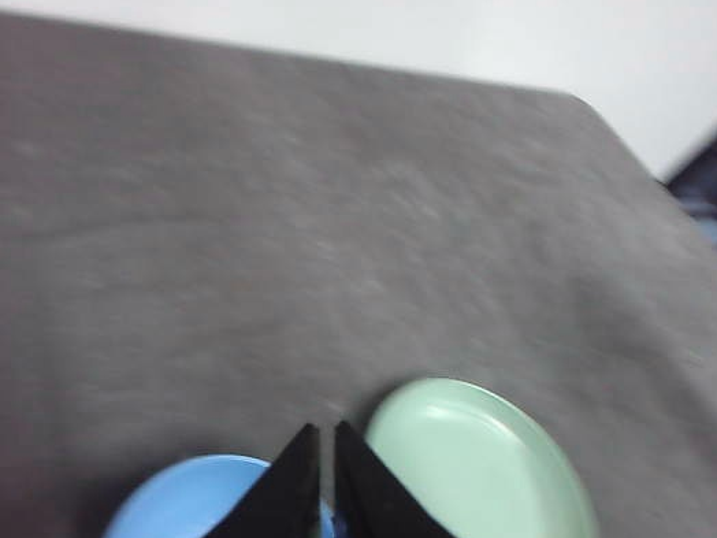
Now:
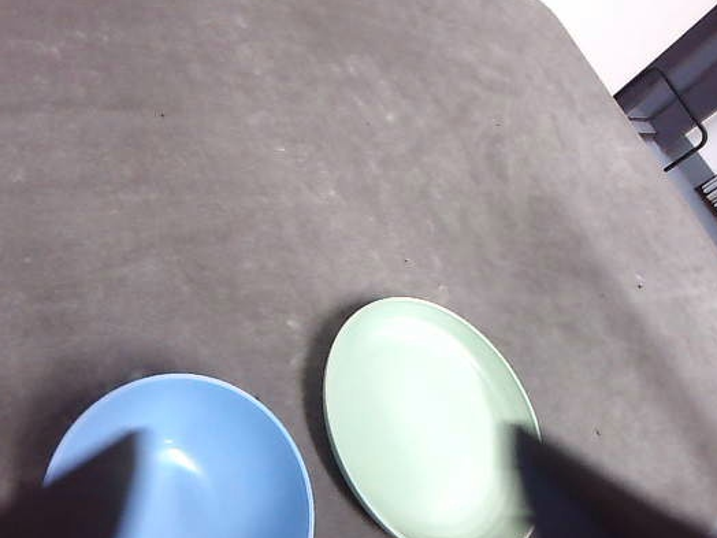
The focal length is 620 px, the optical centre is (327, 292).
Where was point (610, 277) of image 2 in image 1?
[665, 356]
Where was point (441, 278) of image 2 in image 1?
[484, 360]
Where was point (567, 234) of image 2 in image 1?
[615, 315]
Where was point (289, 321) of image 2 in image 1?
[331, 403]
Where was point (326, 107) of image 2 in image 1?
[367, 207]
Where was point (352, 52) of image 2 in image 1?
[392, 156]
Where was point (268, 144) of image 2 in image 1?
[314, 243]
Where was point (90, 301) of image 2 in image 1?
[152, 390]
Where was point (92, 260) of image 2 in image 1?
[154, 353]
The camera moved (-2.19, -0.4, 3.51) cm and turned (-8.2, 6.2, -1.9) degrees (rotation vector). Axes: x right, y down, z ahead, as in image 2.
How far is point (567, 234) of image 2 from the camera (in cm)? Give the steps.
Same point in image 1: (615, 315)
Lens distortion: small
With the camera's turn undone = (615, 315) rotated by (8.2, -6.2, 1.9) degrees = (538, 235)
Shift in x = 538 - 567 = -29 px
Pixels from centre = 538 - 327 = 211 px
Depth = (focal length * move right - pixels from centre * move ahead) / shift = (620 * (-2.19) - 211 * 3.51) / (-29) = (-1357.8 - 740.61) / (-29) = -2098.41 / (-29) = 72.4 cm
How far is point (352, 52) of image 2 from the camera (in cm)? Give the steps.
Same point in image 1: (392, 156)
Lens distortion: small
With the camera's turn undone = (392, 156) rotated by (8.2, -6.2, 1.9) degrees = (332, 62)
Shift in x = 332 - 352 = -20 px
Pixels from centre = 332 - 327 = 5 px
Depth = (focal length * move right - pixels from centre * move ahead) / shift = (620 * (-2.19) - 5 * 3.51) / (-20) = (-1357.8 - 17.55) / (-20) = -1375.35 / (-20) = 68.8 cm
